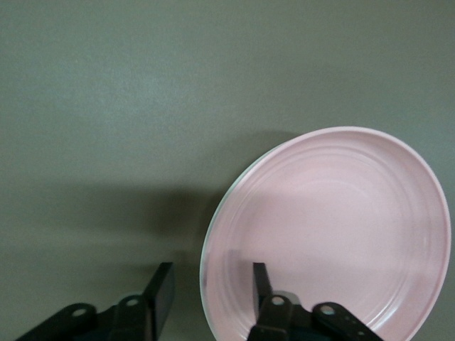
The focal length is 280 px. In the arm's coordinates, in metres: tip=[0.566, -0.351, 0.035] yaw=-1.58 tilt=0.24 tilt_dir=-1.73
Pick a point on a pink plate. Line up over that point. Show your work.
Pink plate: at (342, 209)
Where the gripper would land: (206, 260)
Gap right in the picture ≈ 0.112 m
Gap up in the picture ≈ 0.024 m
Picture right, in the arm's axes = (cos(yaw), sin(yaw)) = (cos(-1.58), sin(-1.58)) = (-0.009, -1.000)
Picture up, in the arm's axes = (-sin(yaw), cos(yaw)) = (1.000, -0.009)
Move = gap right * picture right + gap up * picture up = 0.112 * (-0.009, -1.000) + 0.024 * (1.000, -0.009) = (0.023, -0.112) m
New position = tip + move = (0.566, -0.351) + (0.023, -0.112) = (0.589, -0.463) m
Length of the move = sqrt(0.023^2 + (-0.112)^2) = 0.114 m
Lined up to begin with (within 0.02 m)? 0.114 >= 0.02, so no
